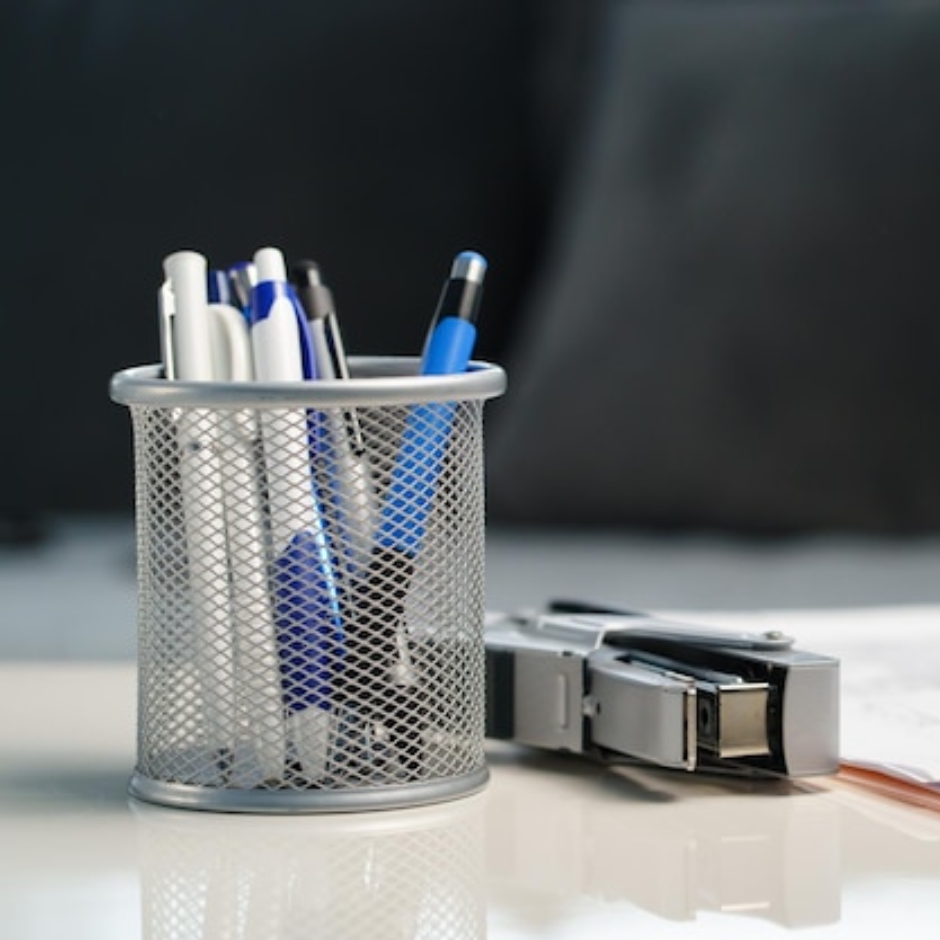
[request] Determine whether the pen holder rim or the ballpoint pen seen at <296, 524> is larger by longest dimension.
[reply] The ballpoint pen
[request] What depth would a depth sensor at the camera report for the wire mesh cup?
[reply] 0.794 m
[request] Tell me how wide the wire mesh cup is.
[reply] 0.082 m
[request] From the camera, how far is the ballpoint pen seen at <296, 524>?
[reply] 0.796 m
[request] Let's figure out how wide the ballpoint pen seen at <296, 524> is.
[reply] 0.011 m
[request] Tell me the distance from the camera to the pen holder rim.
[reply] 0.785 m
